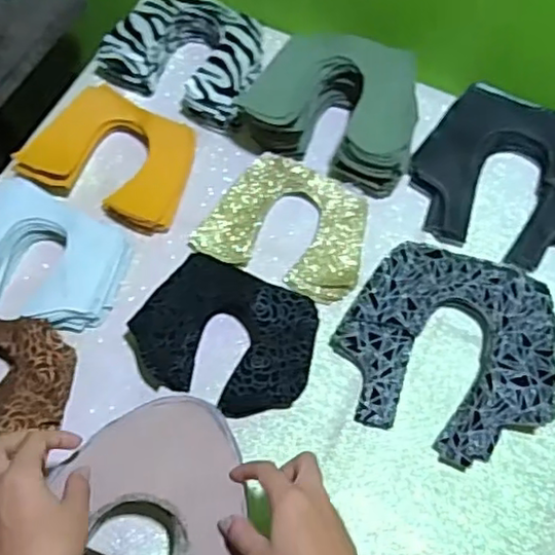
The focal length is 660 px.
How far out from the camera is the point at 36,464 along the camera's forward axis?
0.44 meters

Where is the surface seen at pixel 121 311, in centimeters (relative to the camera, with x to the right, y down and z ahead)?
(-15.1, 3.5, 64.2)

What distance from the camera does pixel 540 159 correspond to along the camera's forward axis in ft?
2.35

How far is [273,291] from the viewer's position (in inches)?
24.08

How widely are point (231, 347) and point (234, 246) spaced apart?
113 mm

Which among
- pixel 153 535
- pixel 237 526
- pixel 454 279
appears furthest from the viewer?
pixel 454 279

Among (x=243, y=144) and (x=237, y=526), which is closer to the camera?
(x=237, y=526)

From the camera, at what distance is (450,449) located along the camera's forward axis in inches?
22.12

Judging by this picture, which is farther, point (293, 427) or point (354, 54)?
point (354, 54)

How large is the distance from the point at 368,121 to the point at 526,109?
185 mm

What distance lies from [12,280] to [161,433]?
226 mm

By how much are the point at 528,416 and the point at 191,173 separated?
0.42m

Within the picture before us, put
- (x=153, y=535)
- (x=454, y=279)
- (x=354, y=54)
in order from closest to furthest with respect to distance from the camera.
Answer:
(x=153, y=535) → (x=454, y=279) → (x=354, y=54)

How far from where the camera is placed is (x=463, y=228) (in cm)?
68.7

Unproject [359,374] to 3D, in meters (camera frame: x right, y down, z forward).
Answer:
(0.075, 0.090, 0.598)

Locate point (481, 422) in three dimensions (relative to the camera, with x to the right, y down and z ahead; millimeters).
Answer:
(179, 128, 567)

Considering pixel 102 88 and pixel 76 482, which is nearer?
pixel 76 482

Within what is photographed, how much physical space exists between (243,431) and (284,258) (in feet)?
0.61

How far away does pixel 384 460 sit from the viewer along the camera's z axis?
567 millimetres

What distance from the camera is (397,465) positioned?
565 millimetres

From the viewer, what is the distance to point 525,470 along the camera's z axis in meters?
0.57

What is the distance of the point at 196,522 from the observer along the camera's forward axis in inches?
19.20

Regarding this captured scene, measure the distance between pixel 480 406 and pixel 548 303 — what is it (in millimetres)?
129
